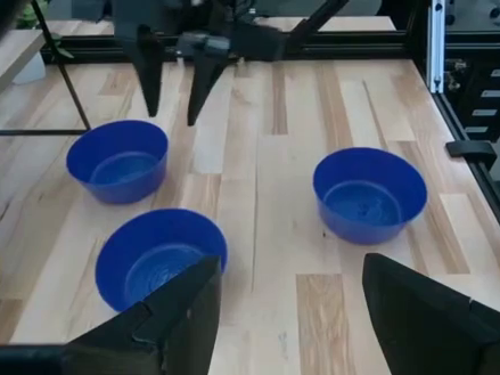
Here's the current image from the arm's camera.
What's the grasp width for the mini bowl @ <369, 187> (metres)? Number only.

0.119

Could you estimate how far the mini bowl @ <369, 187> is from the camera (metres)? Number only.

0.455

